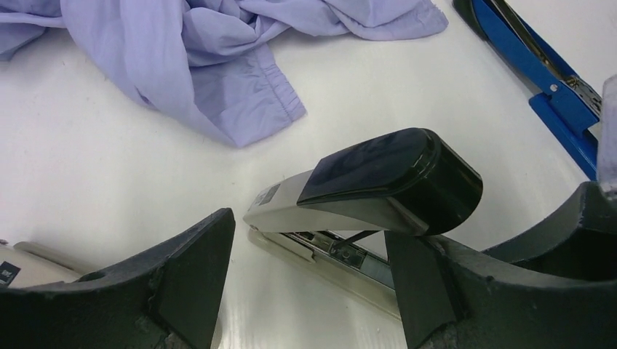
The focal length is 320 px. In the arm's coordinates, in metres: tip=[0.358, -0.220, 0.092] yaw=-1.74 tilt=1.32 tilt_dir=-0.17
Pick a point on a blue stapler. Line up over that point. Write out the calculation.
Blue stapler: at (566, 105)
Going straight down, the gripper lands at: (309, 214)
Offset right in the image ≈ 0.211 m
Offset up in the image ≈ 0.113 m
Image right, in the arm's axes = (cos(yaw), sin(yaw)) = (cos(-1.74), sin(-1.74)) = (-0.168, -0.986)
Image up, in the arm's axes = (-sin(yaw), cos(yaw)) = (0.986, -0.168)
Move = offset right × image right + offset up × image up = 0.211 × (-0.168, -0.986) + 0.113 × (0.986, -0.168) = (0.076, -0.227) m
New position = tip + move = (0.358, -0.220) + (0.076, -0.227) = (0.434, -0.447) m
Distance to move = √(0.076² + (-0.227)²) = 0.239 m
Lined up already (within 0.02 m)? 0.239 ≥ 0.02, so no
